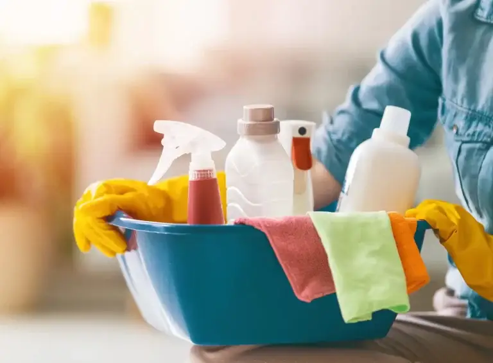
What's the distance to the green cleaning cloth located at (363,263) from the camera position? 106.7 cm
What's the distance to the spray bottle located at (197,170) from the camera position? 121.9 cm
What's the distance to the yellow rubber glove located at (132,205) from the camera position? 126.3 cm
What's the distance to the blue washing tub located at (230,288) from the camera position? 110.7 cm
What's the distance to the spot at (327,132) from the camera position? 150.0 cm
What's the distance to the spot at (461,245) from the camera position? 114.2 cm
